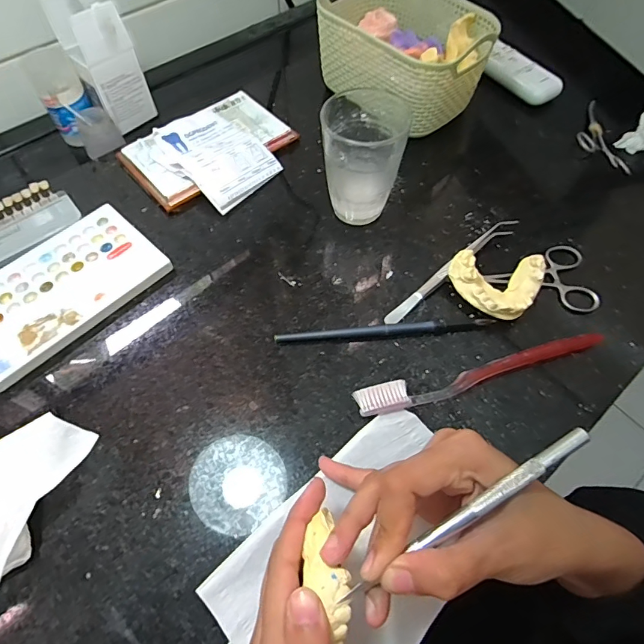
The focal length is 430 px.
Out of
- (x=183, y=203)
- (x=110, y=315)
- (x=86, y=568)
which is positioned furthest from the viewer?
(x=183, y=203)

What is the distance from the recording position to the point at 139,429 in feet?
0.983

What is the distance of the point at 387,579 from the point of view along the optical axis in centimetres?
19.2

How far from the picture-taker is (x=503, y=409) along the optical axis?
307 millimetres

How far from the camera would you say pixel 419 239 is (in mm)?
383

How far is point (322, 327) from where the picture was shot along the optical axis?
13.34 inches

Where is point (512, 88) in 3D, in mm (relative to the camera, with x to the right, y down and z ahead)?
(225, -277, 514)

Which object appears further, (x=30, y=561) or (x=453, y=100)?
(x=453, y=100)

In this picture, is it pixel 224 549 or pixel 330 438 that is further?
pixel 330 438

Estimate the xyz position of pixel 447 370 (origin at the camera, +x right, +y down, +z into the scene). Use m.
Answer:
(0.093, 0.036, 0.322)

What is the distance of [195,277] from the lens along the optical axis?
36.2 centimetres

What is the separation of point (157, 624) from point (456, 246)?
0.346 metres

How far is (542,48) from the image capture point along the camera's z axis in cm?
61.6

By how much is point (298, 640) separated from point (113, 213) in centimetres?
35.1

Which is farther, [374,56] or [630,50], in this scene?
[630,50]

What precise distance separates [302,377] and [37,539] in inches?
7.57

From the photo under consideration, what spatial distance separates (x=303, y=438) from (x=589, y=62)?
593 mm

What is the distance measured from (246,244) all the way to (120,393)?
0.517ft

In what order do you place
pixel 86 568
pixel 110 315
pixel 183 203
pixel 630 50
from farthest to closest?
pixel 630 50
pixel 183 203
pixel 110 315
pixel 86 568

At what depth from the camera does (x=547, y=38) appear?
1.975 ft

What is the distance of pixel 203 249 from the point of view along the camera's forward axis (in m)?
0.377

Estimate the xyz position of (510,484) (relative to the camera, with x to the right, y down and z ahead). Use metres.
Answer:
(0.089, 0.077, 0.204)

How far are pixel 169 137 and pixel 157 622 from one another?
1.241ft
